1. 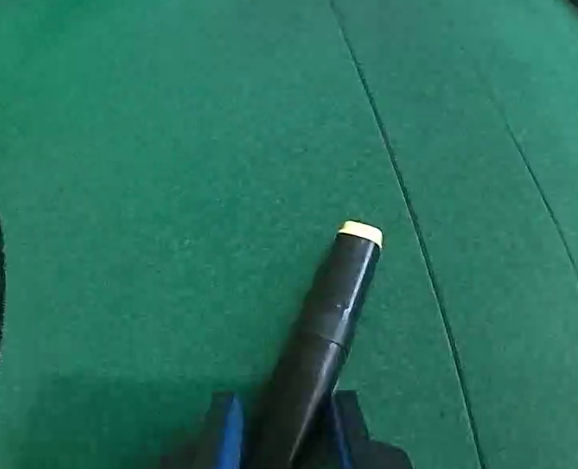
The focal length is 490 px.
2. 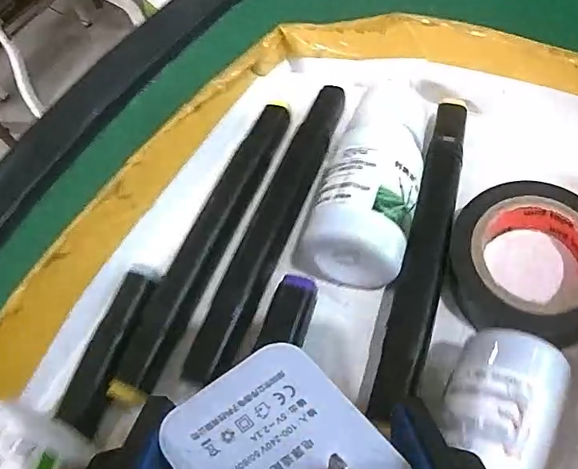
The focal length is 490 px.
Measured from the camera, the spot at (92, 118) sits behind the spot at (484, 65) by 84 millimetres.
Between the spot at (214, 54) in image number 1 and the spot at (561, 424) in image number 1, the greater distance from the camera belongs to the spot at (214, 54) in image number 1.
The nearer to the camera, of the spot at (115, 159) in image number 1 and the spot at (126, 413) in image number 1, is the spot at (126, 413) in image number 1.
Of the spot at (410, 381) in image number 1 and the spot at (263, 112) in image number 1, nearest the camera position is the spot at (410, 381) in image number 1.
